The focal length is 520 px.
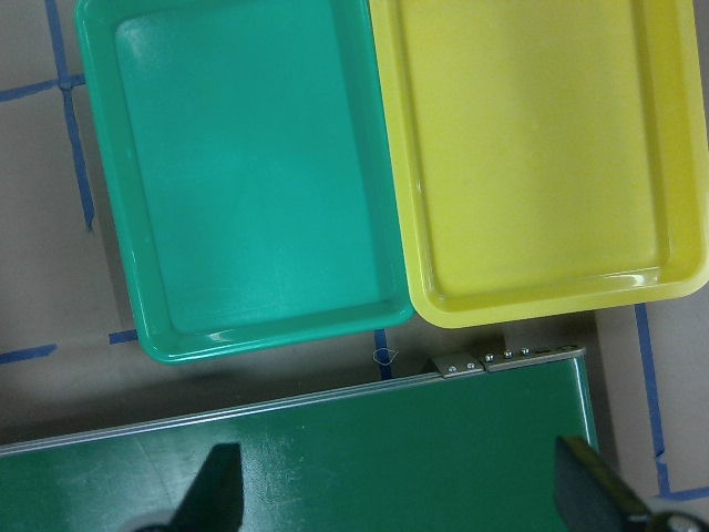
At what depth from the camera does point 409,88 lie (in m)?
0.45

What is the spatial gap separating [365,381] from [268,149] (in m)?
0.23

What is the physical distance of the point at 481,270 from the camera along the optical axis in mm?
463

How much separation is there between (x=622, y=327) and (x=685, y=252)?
0.08 meters

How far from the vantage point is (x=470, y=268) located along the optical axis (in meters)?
0.46

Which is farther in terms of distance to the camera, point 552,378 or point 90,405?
point 90,405

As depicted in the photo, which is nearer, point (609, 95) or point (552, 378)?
point (552, 378)

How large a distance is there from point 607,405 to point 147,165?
0.47 m

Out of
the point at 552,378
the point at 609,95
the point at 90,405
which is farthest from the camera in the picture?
the point at 90,405

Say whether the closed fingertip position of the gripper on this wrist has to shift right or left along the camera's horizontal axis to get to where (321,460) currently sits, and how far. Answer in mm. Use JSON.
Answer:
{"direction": "left", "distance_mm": 40}

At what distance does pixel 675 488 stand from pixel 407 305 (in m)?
0.31

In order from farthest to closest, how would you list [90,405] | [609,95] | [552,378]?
[90,405], [609,95], [552,378]

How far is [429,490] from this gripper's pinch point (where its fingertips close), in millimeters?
280

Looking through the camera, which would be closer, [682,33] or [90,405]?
[682,33]

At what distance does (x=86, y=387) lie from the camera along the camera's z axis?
0.48 metres

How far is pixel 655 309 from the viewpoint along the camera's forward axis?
46.4 cm

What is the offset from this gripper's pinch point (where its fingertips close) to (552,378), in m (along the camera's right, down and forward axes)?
(0.141, 0.030, 0.242)

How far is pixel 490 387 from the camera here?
403 millimetres

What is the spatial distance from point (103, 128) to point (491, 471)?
1.414ft

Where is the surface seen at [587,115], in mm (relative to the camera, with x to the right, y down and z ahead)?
(203, -132, 453)

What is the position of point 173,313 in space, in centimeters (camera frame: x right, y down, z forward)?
(-16.7, 4.3, 47.0)

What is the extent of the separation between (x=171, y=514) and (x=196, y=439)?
2.60 inches

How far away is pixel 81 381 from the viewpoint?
480 millimetres

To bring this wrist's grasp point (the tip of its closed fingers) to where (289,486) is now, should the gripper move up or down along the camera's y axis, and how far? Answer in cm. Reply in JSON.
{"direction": "down", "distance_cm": 11.8}

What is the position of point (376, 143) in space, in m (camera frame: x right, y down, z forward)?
(0.017, -0.106, 0.448)

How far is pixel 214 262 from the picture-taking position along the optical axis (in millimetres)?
467

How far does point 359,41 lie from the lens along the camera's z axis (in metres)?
0.44
